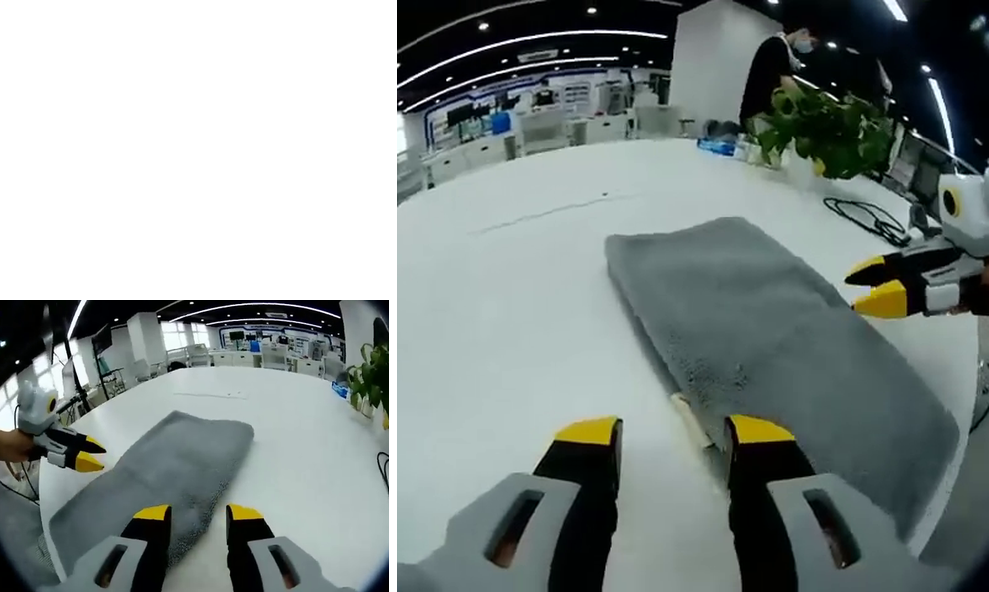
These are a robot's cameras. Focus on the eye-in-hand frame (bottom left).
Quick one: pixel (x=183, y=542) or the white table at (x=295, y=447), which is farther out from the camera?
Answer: The white table at (x=295, y=447), I'd say.
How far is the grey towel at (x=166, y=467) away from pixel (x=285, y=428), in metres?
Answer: ~0.234 metres
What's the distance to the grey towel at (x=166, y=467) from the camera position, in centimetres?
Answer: 19.7 centimetres, roughly.
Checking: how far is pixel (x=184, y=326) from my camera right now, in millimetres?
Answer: It's roughly 4792 millimetres from the lens.
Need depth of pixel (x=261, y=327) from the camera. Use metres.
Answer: I'd estimate 4.111 metres.
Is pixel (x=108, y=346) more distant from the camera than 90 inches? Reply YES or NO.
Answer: NO
